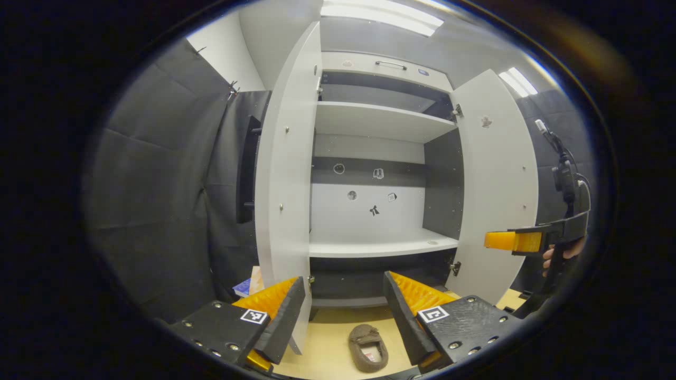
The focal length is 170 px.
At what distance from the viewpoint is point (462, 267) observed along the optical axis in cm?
38.7

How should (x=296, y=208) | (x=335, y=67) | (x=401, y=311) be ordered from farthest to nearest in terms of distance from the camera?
(x=335, y=67)
(x=296, y=208)
(x=401, y=311)

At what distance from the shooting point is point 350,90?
0.581 metres

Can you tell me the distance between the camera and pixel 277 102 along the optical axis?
0.136m

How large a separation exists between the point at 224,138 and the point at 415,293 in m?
1.139

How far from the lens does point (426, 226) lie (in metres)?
0.642

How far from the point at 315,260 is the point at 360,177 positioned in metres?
0.437

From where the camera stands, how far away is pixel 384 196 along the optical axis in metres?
0.666

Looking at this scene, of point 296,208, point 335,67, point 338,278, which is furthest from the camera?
point 338,278

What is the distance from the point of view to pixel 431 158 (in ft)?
2.063

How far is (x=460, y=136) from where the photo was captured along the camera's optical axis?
441mm

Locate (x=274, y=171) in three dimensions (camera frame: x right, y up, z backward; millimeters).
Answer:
(-58, 21, -144)

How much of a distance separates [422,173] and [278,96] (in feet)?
2.248

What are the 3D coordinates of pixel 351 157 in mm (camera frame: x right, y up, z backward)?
(55, 158, -668)

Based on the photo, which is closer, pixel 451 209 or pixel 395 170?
pixel 451 209

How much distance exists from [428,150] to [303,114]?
0.605m

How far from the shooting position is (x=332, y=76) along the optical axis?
490 millimetres

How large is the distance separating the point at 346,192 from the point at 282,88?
0.548 metres

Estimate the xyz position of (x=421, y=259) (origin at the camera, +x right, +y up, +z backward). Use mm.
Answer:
(386, -360, -661)

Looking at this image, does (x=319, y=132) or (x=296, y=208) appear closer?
(x=296, y=208)

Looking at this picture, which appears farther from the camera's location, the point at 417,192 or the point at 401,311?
the point at 417,192

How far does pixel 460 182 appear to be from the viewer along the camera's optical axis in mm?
458

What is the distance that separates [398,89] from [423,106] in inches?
7.40
